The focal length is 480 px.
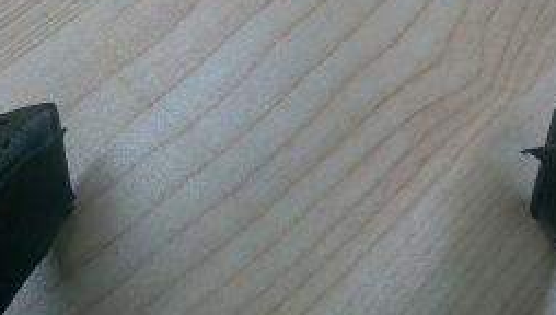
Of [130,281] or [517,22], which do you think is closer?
[130,281]

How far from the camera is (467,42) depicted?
0.362 ft

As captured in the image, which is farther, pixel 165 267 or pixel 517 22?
pixel 517 22

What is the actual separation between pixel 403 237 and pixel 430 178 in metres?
0.014

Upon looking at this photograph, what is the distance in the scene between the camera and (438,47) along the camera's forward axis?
0.110 meters

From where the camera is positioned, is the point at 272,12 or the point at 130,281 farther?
the point at 272,12

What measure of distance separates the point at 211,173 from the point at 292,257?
0.023 metres

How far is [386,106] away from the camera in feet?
0.343

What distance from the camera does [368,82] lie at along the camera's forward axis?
0.348ft

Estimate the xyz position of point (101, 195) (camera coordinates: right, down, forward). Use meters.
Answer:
(-0.036, 0.008, 0.096)

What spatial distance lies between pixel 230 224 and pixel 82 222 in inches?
1.17

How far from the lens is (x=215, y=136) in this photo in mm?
101

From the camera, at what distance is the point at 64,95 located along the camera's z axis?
103 millimetres

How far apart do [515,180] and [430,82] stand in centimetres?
2.7

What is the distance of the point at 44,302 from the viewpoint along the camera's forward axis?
0.293 feet

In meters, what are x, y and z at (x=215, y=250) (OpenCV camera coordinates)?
(-0.012, 0.018, 0.093)

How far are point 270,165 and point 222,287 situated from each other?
1.02 inches

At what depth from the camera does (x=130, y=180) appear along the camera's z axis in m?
0.097

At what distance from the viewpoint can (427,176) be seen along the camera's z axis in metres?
0.099

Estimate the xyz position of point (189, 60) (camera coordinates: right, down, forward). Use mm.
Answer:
(-20, -22, 107)

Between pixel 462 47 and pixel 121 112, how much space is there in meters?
0.079
